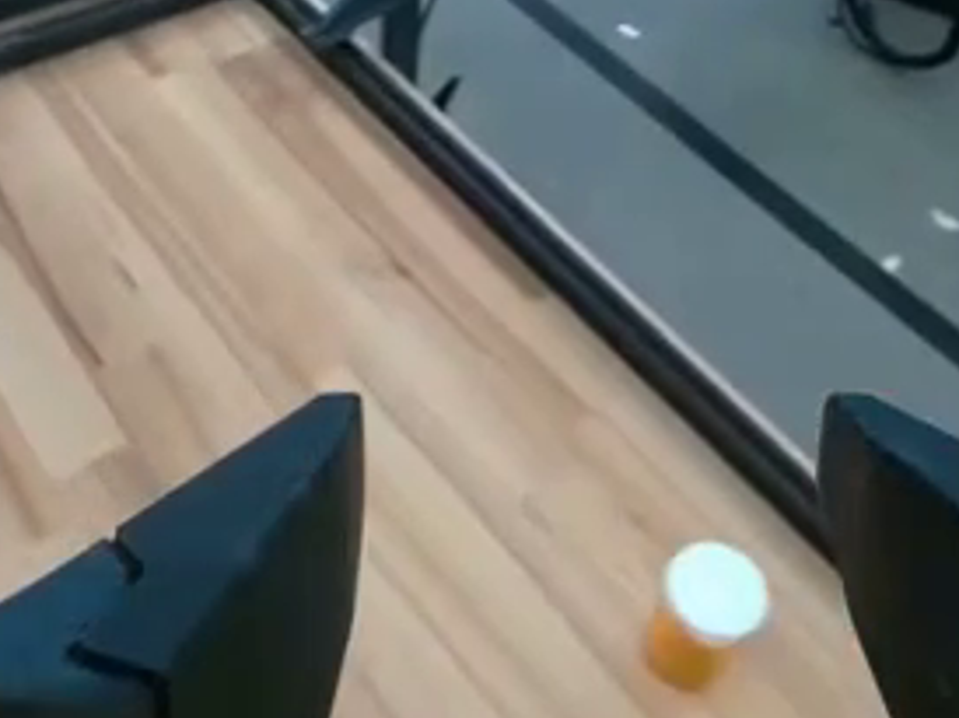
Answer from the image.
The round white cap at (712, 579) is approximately 4.5 centimetres in width.
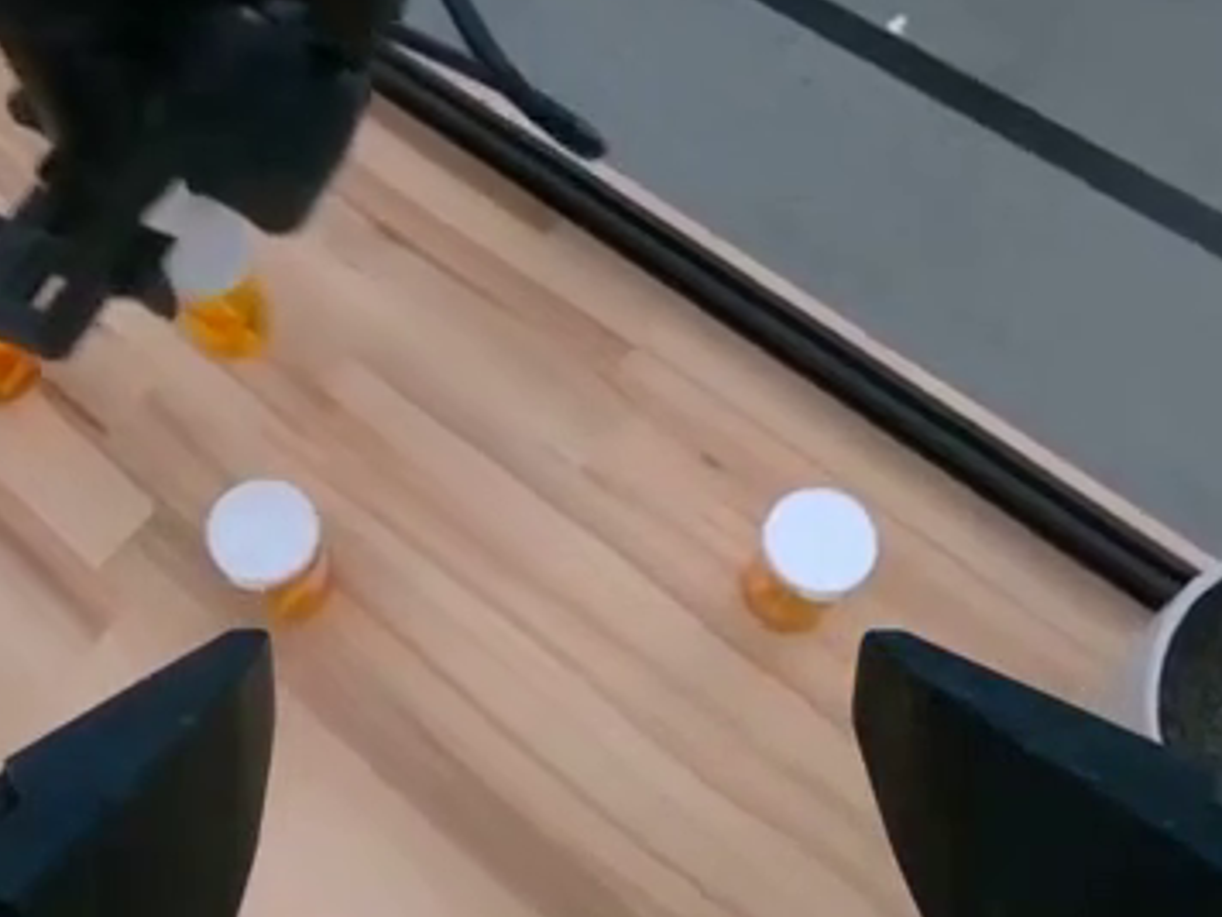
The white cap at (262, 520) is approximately 4.7 centimetres in width.
